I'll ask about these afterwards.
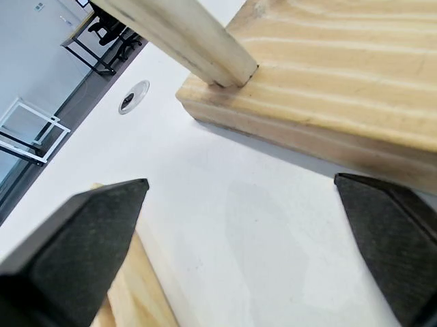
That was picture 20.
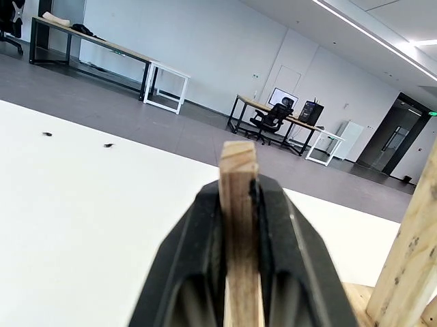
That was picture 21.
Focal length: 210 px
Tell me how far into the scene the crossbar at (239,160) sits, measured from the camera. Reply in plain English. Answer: It's about 2.9 inches away.
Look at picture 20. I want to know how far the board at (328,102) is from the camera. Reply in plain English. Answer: The board at (328,102) sits about 3.5 inches away.
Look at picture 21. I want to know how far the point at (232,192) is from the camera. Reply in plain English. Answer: 2.7 inches or so.
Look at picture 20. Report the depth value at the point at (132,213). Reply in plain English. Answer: Looks like 3.3 inches.
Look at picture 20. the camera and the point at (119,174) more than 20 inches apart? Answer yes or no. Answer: No
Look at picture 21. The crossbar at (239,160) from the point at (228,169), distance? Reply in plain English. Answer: It comes to 0.3 inches.
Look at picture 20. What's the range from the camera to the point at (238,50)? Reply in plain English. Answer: Around 4.5 inches.
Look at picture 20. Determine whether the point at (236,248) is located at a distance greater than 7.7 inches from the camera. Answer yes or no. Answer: No
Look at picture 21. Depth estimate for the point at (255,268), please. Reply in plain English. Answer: Its depth is about 3.1 inches.
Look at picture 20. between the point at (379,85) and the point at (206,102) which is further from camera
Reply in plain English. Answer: The point at (206,102), I'd say.
